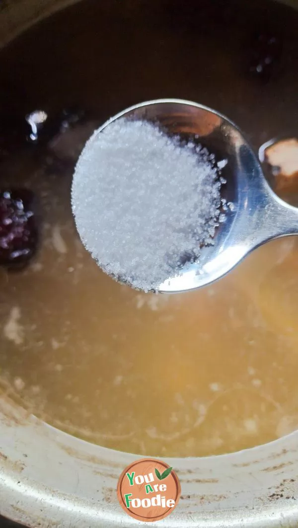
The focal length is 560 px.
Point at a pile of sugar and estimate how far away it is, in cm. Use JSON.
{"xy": [144, 202], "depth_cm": 12.5}
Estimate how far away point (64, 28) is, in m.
0.135
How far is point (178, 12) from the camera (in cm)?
13.5
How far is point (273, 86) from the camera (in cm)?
13.7
